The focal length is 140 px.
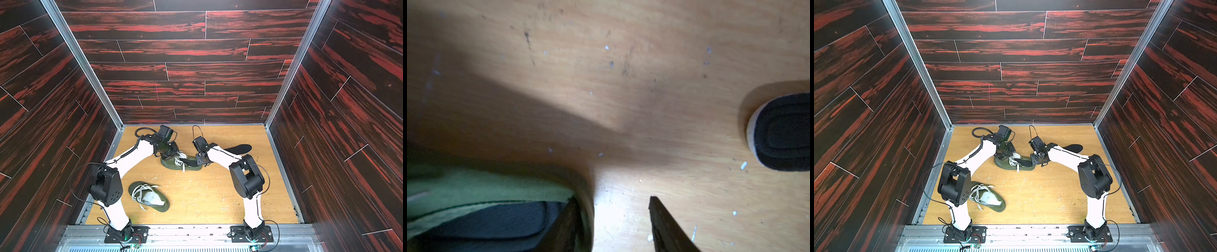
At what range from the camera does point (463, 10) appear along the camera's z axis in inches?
4.64

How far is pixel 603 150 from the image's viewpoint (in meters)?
0.129

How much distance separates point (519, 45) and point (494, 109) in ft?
0.183

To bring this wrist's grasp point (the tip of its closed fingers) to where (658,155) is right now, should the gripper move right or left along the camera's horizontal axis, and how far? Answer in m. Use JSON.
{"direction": "right", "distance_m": 0.044}

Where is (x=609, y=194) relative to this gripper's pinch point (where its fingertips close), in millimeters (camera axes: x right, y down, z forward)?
(0, 10, 37)

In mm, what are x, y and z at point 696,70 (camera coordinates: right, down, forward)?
(77, -45, 126)

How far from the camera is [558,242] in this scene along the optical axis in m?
0.072

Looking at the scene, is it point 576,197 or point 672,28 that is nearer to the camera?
point 576,197

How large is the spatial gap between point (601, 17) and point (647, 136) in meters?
0.104

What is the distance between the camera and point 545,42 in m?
0.121

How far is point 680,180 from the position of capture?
13.2cm

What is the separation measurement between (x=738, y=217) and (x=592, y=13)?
0.221m

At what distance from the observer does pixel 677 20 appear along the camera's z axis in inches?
4.82

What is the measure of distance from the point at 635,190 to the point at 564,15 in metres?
0.158

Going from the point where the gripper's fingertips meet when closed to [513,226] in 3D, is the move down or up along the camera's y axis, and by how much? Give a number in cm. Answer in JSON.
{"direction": "down", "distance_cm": 3.3}

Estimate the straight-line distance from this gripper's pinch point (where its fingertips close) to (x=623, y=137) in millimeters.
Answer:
53

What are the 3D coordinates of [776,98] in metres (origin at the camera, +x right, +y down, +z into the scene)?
(0.142, -0.021, 0.120)

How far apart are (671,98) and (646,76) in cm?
2.9

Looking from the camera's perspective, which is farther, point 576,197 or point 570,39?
point 570,39

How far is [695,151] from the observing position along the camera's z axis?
13.1 cm

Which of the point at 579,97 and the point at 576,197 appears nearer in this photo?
the point at 576,197

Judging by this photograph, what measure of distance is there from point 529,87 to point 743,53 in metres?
0.192

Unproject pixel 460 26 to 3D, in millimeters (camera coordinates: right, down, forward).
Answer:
(-126, -77, 119)

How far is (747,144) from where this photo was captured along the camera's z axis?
0.131m

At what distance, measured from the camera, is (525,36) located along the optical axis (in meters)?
0.120
